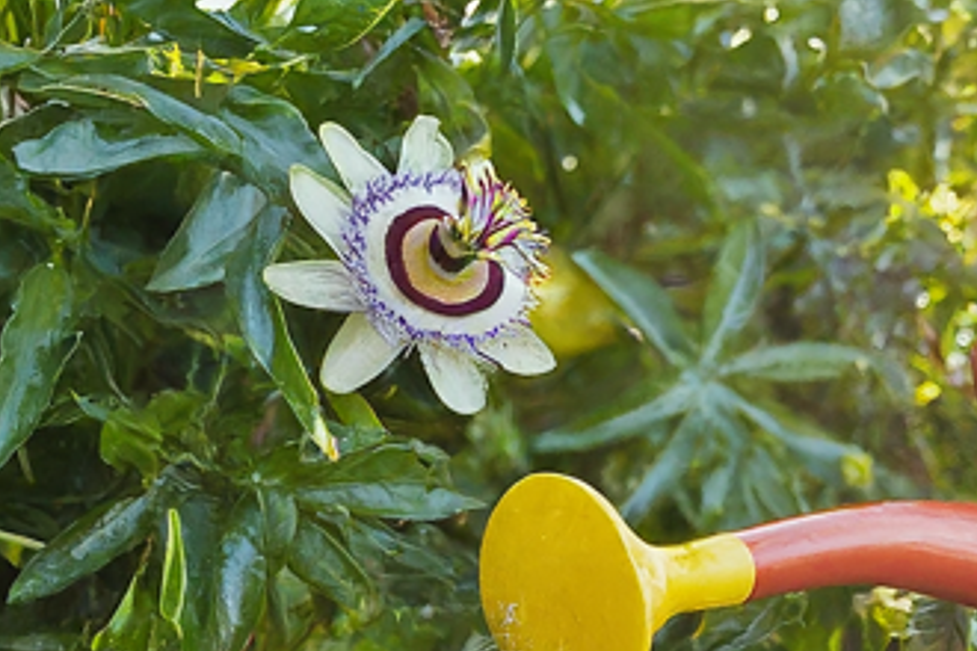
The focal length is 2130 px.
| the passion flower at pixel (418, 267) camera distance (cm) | 61 |
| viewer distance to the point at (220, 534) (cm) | 60 |
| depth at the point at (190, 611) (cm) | 58 |
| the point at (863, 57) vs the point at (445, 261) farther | point at (863, 57) |
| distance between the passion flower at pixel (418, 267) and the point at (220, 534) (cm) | 9 |
